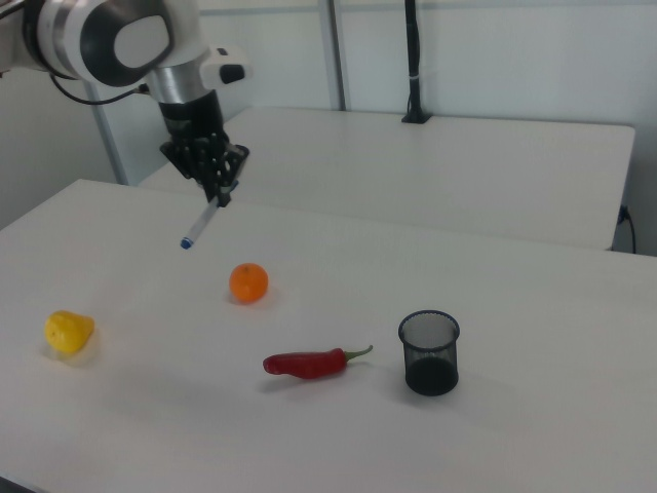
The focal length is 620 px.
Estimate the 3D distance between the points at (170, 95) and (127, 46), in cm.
11.0
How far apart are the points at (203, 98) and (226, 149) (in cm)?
7.5
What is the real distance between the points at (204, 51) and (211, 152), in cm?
13.8
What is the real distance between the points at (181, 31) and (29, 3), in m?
0.159
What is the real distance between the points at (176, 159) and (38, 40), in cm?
24.9
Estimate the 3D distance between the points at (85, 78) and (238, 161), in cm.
22.2
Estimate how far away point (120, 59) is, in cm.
64.1
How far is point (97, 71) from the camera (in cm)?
64.0
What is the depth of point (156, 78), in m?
0.737
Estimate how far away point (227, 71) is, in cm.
76.2
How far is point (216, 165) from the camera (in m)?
0.854
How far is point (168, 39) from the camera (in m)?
0.679
